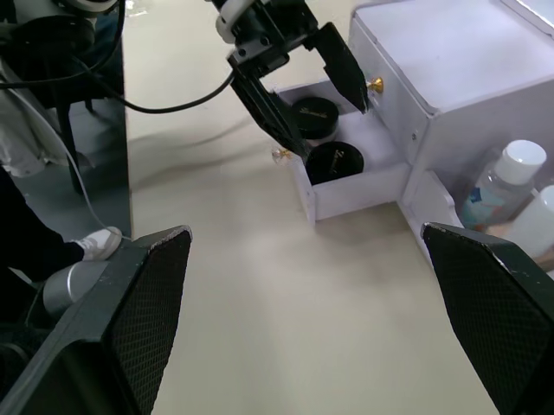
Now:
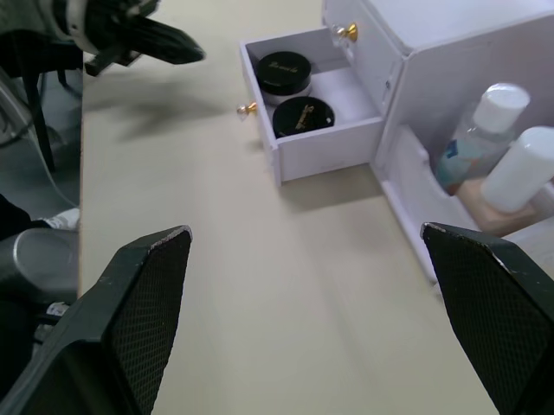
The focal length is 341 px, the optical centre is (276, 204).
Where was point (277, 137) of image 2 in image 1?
[311, 180]
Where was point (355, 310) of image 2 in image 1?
[389, 343]
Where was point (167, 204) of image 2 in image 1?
[211, 242]
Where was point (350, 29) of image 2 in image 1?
[376, 83]
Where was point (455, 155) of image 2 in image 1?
[479, 201]
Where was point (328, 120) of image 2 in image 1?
[358, 165]
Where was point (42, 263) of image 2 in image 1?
hidden
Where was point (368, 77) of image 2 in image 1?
[394, 126]
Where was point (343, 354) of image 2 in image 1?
[380, 384]
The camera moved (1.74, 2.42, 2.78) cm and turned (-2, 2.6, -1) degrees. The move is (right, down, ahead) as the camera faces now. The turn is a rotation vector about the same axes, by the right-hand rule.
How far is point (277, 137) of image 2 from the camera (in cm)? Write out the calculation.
Same point in image 1: (311, 180)
Lens distortion: small
Without the rotation = (311, 180) rotated by (2, -2.6, 1) degrees = (296, 169)
Disparity in y = 169 - 137 = 32 px
Pixels from centre = 169 - 204 = -35 px
Depth = (focal length · move down - pixels from centre · move ahead) / disparity = (341 · 2.42 - (-35) · 2.78) / 32 = (825.22 - (-97.3)) / 32 = 922.52 / 32 = 28.8 cm
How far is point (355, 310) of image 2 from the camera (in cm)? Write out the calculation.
Same point in image 1: (389, 343)
Lens distortion: small
Without the rotation = (389, 343) rotated by (2, -2.6, 1) degrees = (368, 329)
Disparity in y = 329 - 310 = 19 px
Pixels from centre = 329 - 204 = 125 px
Depth = (focal length · move down - pixels from centre · move ahead) / disparity = (341 · 2.42 - 125 · 2.78) / 19 = (825.22 - 347.5) / 19 = 477.72 / 19 = 25.1 cm
